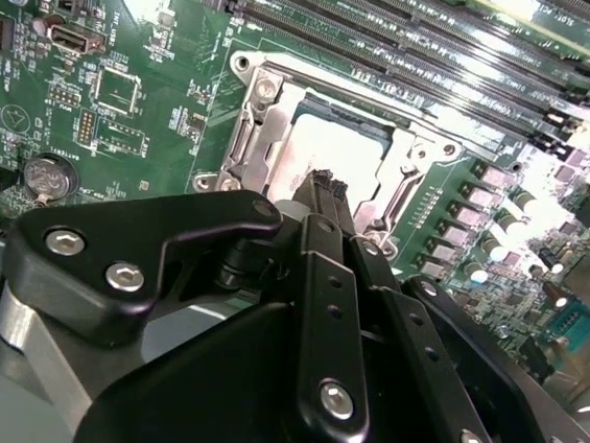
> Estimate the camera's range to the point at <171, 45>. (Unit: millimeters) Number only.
161
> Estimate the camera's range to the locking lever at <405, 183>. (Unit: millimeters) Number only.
181
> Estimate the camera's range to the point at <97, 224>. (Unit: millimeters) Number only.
81
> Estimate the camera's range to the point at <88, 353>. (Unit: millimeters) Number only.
69
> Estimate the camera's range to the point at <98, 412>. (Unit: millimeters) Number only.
55
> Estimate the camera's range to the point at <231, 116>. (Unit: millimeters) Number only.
174
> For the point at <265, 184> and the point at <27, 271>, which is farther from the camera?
point at <265, 184>
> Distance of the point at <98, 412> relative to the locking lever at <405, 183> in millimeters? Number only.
153
